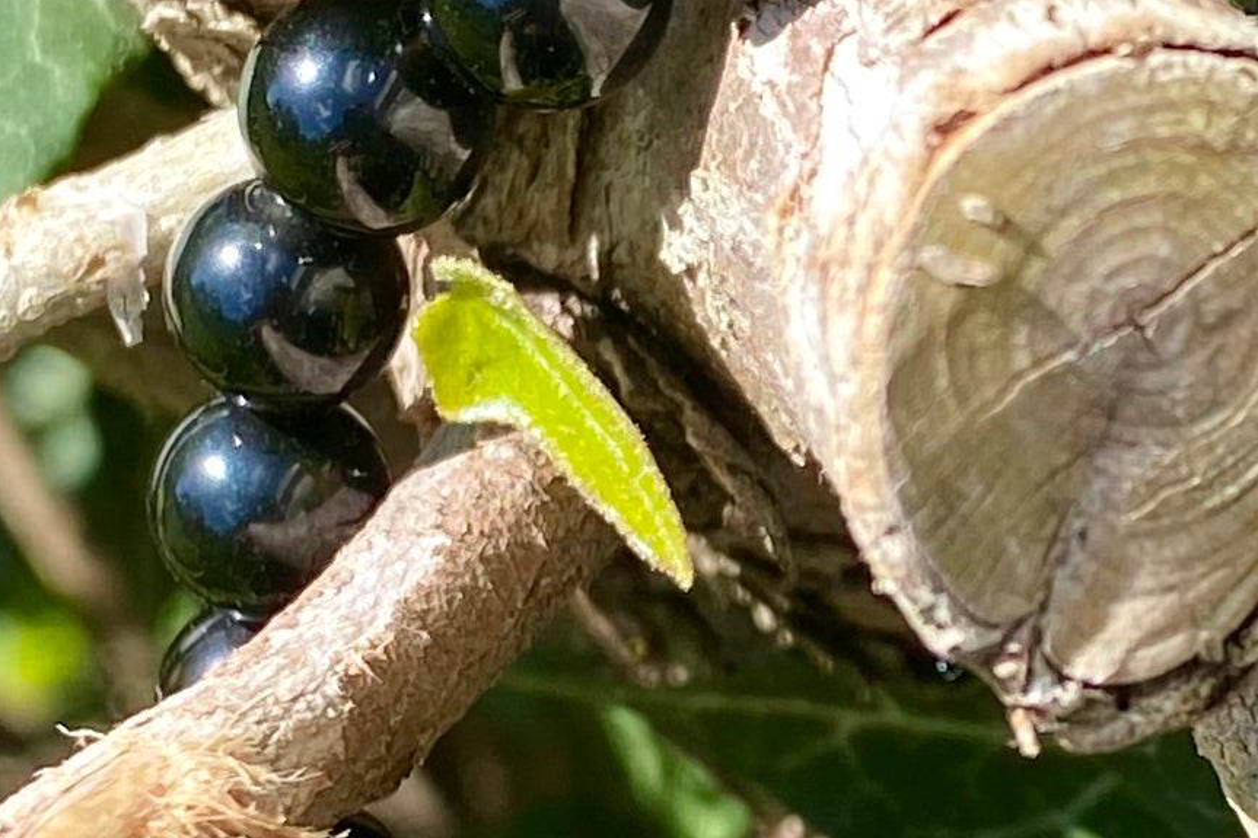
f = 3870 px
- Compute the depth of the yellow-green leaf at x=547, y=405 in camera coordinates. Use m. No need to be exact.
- 0.12 m
